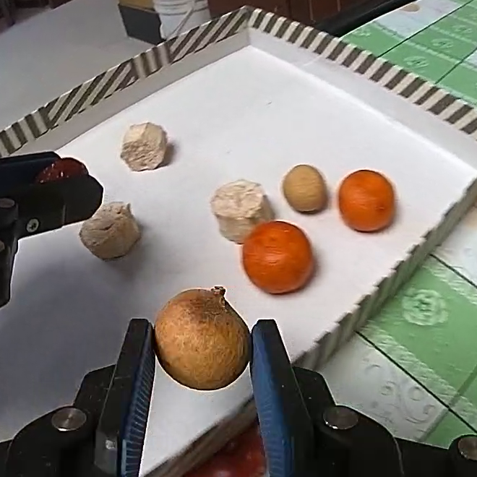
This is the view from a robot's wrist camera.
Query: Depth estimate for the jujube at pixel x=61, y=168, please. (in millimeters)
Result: 183 millimeters
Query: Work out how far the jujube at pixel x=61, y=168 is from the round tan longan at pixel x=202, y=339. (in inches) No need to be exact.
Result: 4 inches
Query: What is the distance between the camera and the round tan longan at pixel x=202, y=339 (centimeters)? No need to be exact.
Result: 11 centimeters
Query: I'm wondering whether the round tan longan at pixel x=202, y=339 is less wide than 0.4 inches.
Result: No
